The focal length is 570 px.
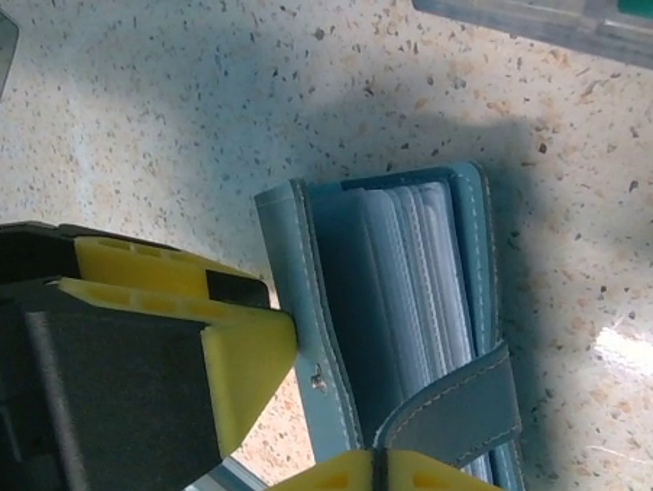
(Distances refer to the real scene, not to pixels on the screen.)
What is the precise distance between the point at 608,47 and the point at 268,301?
132 mm

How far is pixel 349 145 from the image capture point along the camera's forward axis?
0.171 meters

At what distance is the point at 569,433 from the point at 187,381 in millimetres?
97

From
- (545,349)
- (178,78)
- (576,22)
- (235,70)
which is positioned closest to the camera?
(576,22)

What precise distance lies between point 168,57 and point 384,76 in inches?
4.22

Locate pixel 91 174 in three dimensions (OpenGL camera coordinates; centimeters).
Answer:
(-11.9, 3.6, -30.0)

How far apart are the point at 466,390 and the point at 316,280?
5.0 centimetres

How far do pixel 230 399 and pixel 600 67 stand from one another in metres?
0.114

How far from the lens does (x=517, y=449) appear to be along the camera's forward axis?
14.1 centimetres

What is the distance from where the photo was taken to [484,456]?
0.136m

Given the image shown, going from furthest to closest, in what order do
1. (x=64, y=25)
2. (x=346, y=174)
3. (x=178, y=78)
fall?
(x=64, y=25) → (x=178, y=78) → (x=346, y=174)

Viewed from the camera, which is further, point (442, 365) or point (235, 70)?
point (235, 70)

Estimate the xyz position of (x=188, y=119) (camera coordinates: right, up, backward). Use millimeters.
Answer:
(-53, 49, -227)

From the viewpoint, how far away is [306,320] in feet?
0.526

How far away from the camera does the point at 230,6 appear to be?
0.638 feet

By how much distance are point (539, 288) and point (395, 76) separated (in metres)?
0.068

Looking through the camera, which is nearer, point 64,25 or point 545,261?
point 545,261

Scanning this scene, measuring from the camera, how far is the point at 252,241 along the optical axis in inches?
8.54

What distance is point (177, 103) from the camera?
0.754ft

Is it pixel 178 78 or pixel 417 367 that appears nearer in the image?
pixel 417 367

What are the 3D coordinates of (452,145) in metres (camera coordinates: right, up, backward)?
(0.033, 0.026, -0.146)

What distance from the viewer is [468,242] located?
0.139m

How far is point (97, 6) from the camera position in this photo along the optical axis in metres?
0.255
